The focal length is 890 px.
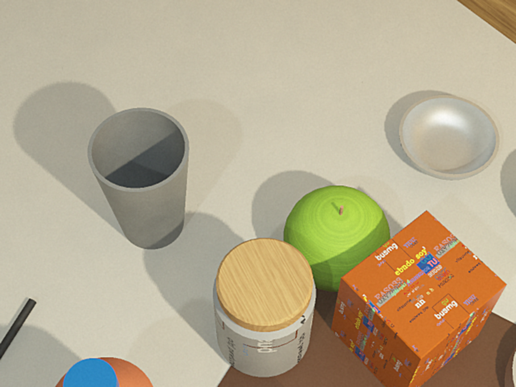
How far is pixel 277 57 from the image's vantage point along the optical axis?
0.822 metres

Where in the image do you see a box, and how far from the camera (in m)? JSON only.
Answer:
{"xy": [414, 303], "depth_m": 0.591}

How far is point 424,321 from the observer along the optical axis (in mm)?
585

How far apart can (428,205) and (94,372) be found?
0.347 meters

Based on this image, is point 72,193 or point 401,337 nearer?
point 401,337

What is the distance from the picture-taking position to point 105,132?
2.147 feet

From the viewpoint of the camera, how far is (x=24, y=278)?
704mm

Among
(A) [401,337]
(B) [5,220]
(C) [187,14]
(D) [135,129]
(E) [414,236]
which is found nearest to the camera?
(A) [401,337]

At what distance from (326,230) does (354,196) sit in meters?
0.037

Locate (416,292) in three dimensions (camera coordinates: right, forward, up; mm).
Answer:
(106, 596, -66)

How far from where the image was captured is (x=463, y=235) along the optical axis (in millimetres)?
726

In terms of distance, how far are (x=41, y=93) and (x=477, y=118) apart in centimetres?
38.7

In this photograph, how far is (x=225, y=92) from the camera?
0.800 metres

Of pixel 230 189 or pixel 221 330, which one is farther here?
pixel 230 189

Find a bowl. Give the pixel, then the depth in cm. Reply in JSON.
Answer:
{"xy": [448, 137], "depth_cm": 77.1}

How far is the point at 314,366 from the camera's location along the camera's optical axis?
2.184 feet

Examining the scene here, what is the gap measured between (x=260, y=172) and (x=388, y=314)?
0.213 meters

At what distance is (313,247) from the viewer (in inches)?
25.39

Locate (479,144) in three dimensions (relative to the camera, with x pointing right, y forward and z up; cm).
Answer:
(19.0, 76.3, 4.2)
